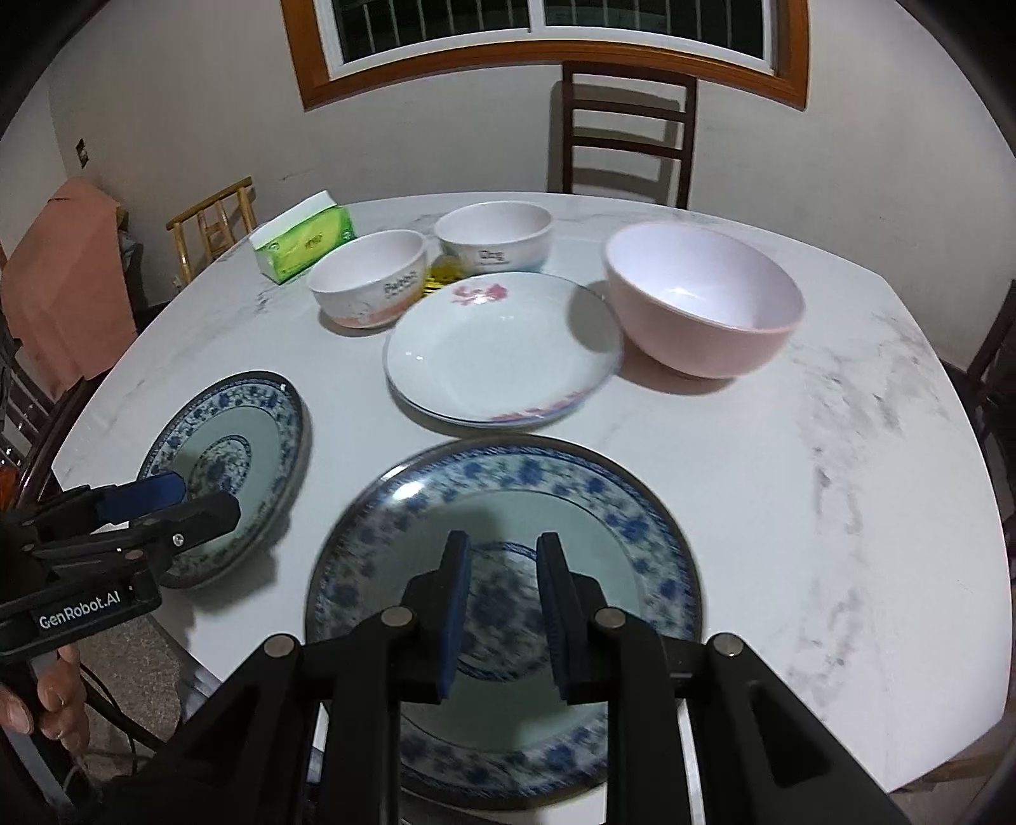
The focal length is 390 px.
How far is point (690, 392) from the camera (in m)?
0.26
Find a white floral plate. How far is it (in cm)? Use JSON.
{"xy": [501, 349], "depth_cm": 29.7}
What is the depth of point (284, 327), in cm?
36.9
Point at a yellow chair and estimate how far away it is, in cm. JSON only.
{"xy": [213, 219], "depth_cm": 104.3}
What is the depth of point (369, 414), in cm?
27.6
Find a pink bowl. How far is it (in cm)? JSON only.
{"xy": [701, 295], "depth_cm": 28.9}
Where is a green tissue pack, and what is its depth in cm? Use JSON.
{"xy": [305, 241], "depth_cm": 42.6}
